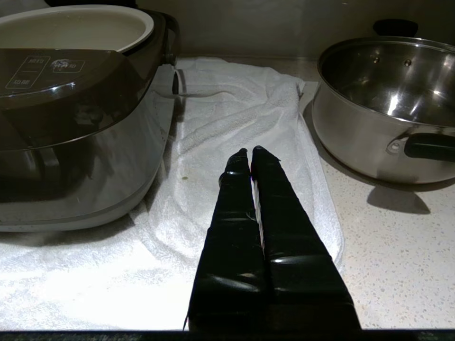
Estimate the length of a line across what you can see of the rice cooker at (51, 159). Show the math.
True size ≈ 17.1 cm
Edge pixels: (51, 48), (51, 229)
Size in the image = 229 - 48 = 181 px
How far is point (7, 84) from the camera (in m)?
0.225
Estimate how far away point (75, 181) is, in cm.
27.0
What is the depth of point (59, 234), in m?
0.354
